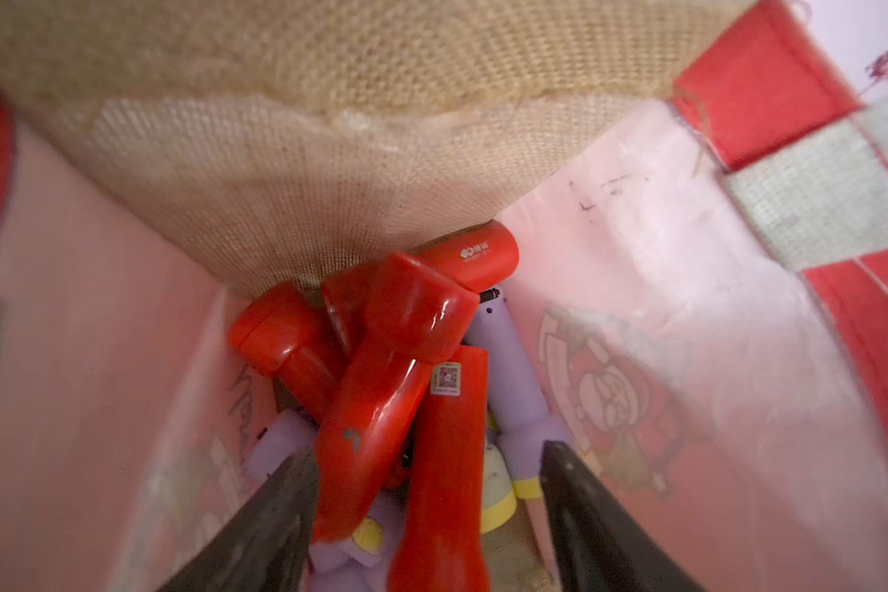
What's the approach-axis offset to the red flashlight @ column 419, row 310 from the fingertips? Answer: Still 0.051 metres.
